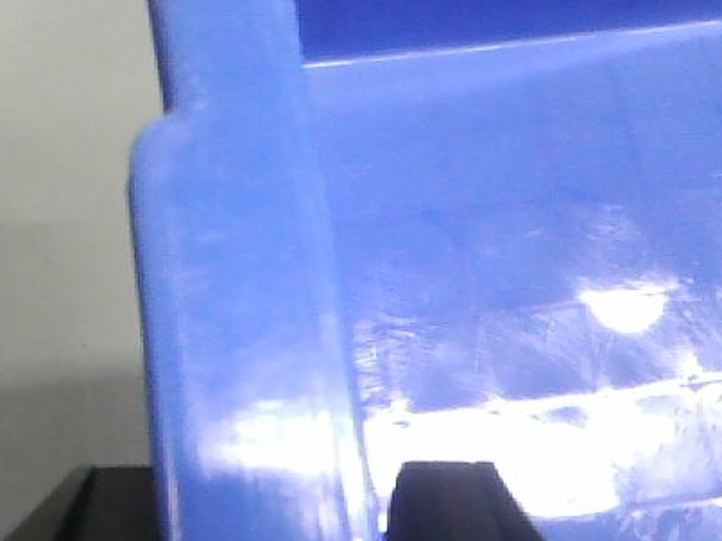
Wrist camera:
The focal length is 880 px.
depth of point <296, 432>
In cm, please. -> 8.6 centimetres
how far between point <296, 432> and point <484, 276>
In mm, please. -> 201 millimetres
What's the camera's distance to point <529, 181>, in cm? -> 28.9 centimetres
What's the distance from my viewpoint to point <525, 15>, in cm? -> 27.9 centimetres
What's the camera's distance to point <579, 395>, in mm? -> 268 millimetres
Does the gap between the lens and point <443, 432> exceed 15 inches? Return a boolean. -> false
